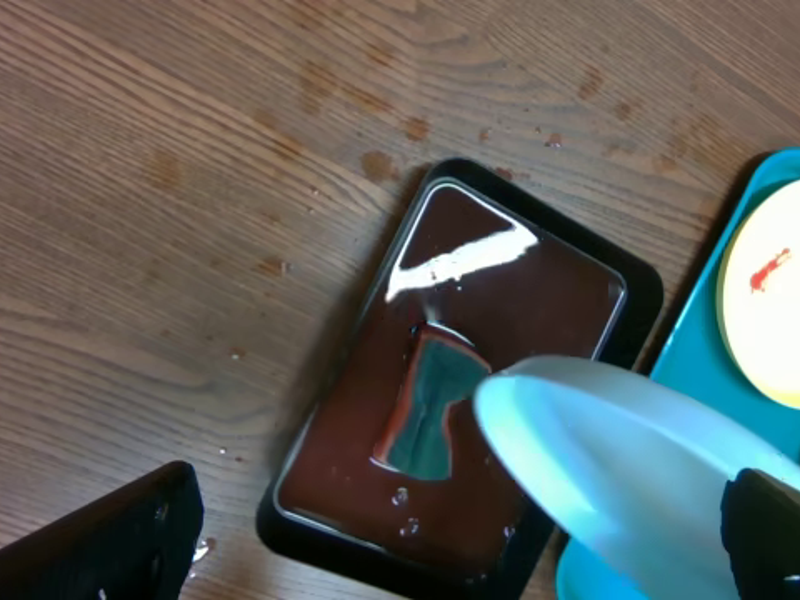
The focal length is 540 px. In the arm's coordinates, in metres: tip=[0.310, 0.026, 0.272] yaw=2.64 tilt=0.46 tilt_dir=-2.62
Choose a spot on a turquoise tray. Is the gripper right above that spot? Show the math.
Turquoise tray: pixel (694, 340)
Spot straight below the gripper: (357, 324)
Offset right in the picture ≈ 0.261 m
Offset up in the picture ≈ -0.018 m
Picture right, in the arm's axes = (cos(yaw), sin(yaw)) = (cos(2.64), sin(2.64)) = (-0.877, 0.481)
Picture up, in the arm's axes = (-sin(yaw), cos(yaw)) = (-0.481, -0.877)
Move = offset right × picture right + offset up × picture up = 0.261 × (-0.877, 0.481) + (-0.018) × (-0.481, -0.877) = (-0.220, 0.141) m
New position = tip + move = (0.310, 0.026) + (-0.220, 0.141) = (0.090, 0.167) m
Distance to move = √((-0.220)² + 0.141²) = 0.261 m
Lined up (within 0.02 m)? 0.261 ≥ 0.02, so no
